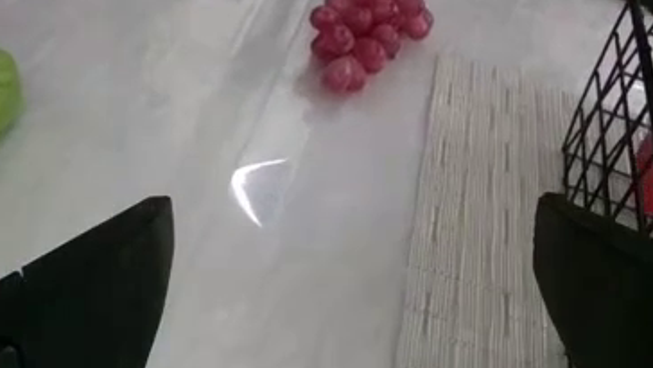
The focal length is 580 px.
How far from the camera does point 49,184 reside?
0.291 meters

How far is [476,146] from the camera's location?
0.374 metres

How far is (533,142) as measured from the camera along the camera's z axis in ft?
1.274

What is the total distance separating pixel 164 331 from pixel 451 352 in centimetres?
13.4

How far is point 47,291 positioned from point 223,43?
0.333 meters

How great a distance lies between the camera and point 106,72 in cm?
34.5

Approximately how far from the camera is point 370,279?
30.0 cm

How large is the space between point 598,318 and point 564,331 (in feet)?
0.033

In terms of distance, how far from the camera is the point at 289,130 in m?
0.348

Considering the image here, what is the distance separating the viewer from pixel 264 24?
1.325 ft

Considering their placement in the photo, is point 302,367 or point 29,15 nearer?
point 302,367

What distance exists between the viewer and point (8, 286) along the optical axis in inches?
2.78

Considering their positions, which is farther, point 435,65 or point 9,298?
point 435,65

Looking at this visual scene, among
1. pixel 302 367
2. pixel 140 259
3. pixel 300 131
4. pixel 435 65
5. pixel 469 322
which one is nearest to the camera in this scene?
pixel 140 259

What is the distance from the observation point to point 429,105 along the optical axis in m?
0.389

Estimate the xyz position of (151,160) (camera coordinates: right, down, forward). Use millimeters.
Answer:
(-95, -13, 313)

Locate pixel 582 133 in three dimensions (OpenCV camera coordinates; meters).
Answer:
(0.172, -0.035, 0.395)

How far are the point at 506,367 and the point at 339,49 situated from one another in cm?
20.2

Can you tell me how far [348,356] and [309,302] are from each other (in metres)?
0.031

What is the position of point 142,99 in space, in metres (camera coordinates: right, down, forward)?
(-0.109, -0.050, 0.338)

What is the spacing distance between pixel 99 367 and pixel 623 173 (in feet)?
1.221

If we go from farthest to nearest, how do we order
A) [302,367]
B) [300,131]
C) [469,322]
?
[300,131] > [469,322] > [302,367]

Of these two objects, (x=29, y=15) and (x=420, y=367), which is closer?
(x=420, y=367)
